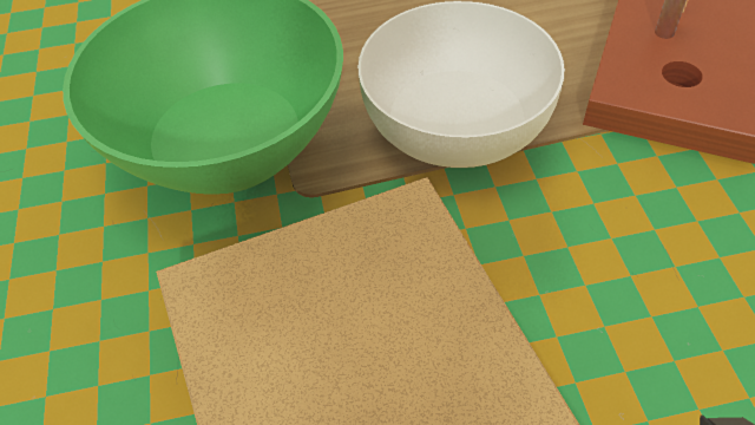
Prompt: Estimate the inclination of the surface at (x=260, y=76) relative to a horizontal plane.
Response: 52 degrees.

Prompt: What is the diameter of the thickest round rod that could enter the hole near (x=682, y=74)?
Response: 0.7 inches.

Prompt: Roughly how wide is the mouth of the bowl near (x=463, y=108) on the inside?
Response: 3.5 inches.

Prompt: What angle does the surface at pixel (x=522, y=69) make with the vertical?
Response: 32 degrees.

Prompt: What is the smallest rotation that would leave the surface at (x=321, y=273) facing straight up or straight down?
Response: 0 degrees.

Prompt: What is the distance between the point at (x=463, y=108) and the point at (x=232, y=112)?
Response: 4.4 inches.

